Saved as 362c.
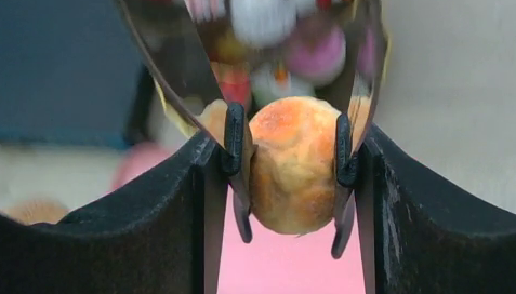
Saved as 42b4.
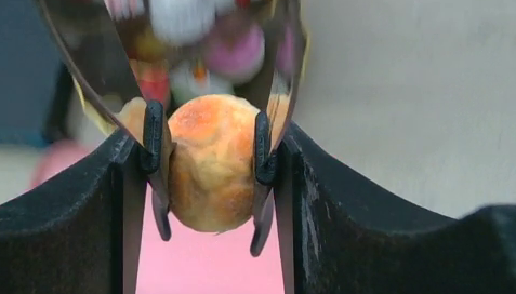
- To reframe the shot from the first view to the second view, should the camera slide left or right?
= right
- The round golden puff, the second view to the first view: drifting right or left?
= right
